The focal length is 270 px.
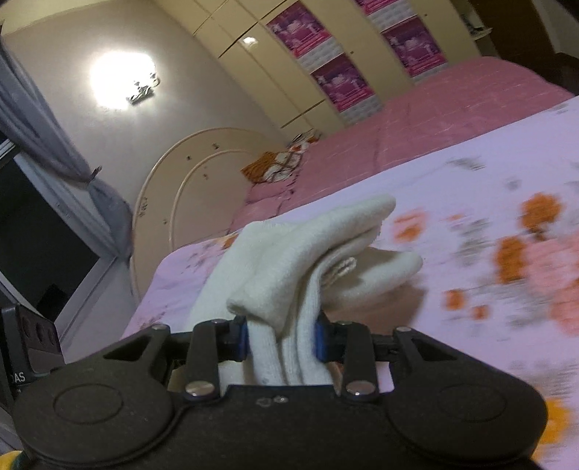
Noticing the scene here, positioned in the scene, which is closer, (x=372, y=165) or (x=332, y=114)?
(x=372, y=165)

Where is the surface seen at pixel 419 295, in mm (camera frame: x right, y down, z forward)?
(130, 60, 247)

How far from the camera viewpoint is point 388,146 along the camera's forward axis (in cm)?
116.7

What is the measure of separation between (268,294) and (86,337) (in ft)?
4.386

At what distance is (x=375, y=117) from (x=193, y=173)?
4.200 feet

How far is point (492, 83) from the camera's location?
3.075ft

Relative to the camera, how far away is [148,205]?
133.1 cm

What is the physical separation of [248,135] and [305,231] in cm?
222.0

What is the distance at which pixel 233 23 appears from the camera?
6.359ft

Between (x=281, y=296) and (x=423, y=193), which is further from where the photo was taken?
(x=423, y=193)

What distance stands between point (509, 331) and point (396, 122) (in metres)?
1.405

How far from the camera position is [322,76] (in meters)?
2.160

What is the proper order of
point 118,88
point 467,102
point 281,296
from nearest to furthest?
point 281,296 < point 467,102 < point 118,88

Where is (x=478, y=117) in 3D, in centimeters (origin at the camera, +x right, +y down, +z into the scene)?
(76.6, -49.0, 84.0)

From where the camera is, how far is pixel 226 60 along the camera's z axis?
2.233 metres

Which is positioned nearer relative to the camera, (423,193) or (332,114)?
(423,193)

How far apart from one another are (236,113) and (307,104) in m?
0.677

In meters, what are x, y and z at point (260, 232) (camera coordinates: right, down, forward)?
(-0.021, -0.002, 0.194)

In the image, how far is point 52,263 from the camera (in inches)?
38.64

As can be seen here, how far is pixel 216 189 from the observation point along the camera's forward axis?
173.2 cm

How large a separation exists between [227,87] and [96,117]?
4.385ft

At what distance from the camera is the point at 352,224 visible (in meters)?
0.136

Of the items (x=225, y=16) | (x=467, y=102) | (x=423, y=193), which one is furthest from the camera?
(x=225, y=16)
